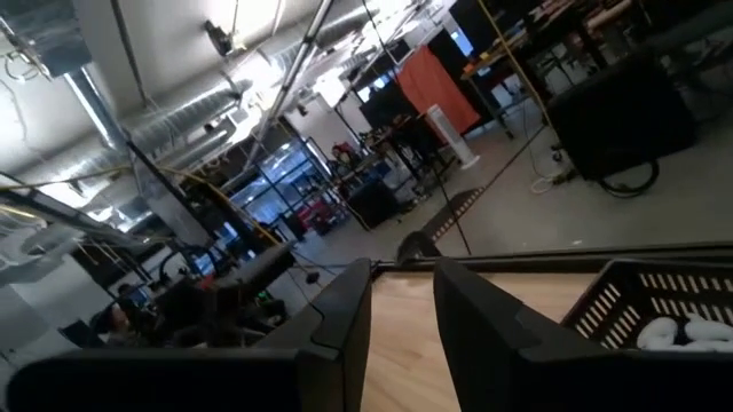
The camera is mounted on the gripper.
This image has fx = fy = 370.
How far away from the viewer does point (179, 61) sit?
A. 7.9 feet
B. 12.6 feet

B

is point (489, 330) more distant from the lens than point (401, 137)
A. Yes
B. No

B

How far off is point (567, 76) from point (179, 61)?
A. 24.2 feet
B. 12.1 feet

B

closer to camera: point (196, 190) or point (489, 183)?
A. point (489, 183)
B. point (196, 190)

B

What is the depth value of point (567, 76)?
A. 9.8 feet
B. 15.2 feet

A

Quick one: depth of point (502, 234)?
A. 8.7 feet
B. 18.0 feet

A

